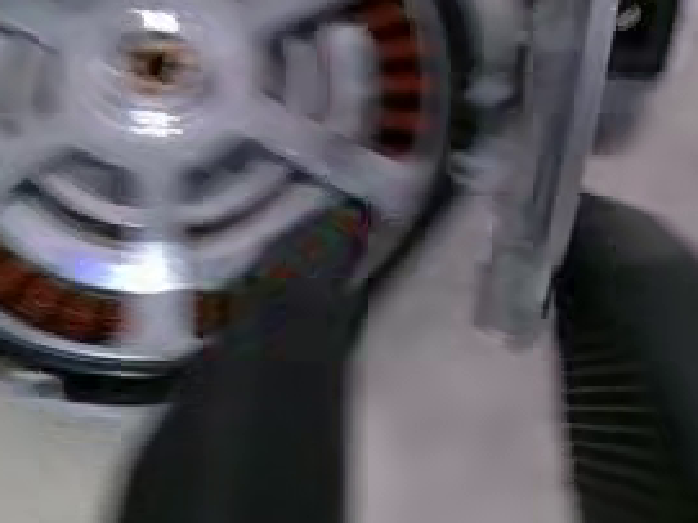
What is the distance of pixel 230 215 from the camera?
150mm

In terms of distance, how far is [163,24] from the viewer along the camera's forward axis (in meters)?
0.154

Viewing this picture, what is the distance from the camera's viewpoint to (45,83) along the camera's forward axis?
152 mm

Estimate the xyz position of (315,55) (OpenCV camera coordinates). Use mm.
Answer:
(-5, -32, 156)

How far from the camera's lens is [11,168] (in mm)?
149

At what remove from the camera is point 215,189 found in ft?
0.494

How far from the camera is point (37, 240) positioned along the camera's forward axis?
0.149m

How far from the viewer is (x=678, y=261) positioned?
79mm

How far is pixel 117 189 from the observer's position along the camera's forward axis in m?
0.150

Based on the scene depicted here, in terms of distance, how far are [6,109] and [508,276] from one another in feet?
0.311

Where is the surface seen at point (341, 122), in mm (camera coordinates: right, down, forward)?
(-1, -21, 153)

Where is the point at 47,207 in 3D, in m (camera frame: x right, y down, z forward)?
(-0.044, -0.008, 0.150)

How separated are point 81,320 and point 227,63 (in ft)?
0.143

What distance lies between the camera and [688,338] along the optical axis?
7.2cm
